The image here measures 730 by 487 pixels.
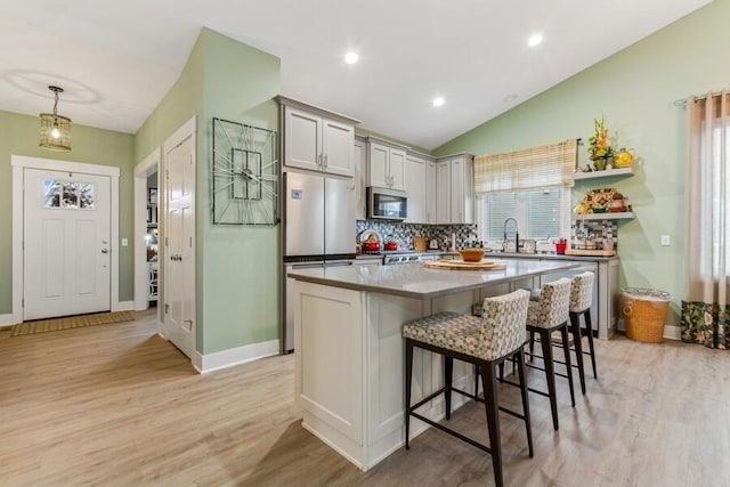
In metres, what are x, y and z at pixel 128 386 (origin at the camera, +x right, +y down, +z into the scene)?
(-1.79, 1.08, 2.65)

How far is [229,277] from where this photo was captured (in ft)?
10.0

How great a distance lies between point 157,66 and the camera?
3.39m

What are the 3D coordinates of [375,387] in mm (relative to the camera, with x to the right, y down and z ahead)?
(53, 703, 1719)

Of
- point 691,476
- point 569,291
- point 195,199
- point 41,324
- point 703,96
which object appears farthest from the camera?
point 41,324

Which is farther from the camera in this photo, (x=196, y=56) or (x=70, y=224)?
(x=70, y=224)

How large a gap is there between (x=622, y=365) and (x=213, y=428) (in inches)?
129

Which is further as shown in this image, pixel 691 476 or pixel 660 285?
pixel 660 285

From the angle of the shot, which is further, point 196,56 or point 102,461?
point 196,56

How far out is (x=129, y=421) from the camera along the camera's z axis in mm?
2154

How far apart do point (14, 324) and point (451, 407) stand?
5.47 metres

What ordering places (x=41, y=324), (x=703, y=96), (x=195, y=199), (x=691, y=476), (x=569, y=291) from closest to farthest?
(x=691, y=476)
(x=569, y=291)
(x=195, y=199)
(x=703, y=96)
(x=41, y=324)

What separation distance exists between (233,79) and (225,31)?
37cm

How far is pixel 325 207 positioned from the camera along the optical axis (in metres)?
3.56

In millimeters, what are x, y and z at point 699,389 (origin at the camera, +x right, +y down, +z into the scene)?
(2438, 1063, 2561)

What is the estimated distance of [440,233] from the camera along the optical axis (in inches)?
240

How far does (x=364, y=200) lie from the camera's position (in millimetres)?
4773

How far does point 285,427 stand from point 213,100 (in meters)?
2.59

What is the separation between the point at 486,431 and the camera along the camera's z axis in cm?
200

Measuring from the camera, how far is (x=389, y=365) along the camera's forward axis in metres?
1.80

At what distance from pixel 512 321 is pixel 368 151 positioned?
357 centimetres

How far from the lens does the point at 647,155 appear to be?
4031mm

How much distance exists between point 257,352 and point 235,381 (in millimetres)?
483
